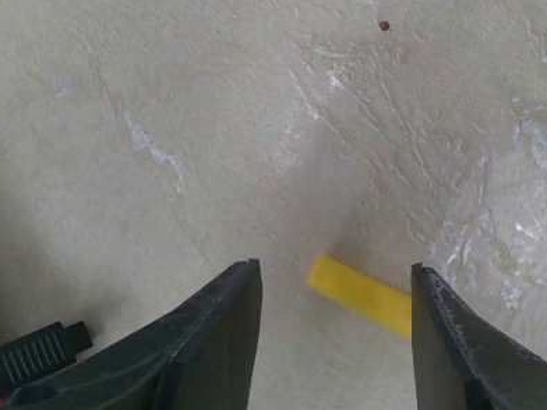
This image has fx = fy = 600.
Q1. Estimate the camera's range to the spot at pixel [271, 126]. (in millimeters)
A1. 191 millimeters.

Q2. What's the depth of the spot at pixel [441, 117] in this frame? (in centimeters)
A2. 18.4 centimeters.

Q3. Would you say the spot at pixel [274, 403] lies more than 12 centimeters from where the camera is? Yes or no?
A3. Yes.

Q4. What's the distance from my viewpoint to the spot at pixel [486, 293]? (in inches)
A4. 7.4 inches.

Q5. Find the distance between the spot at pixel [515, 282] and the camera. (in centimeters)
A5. 18.6 centimeters.

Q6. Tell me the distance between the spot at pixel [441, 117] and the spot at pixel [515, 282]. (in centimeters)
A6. 5.8 centimeters.

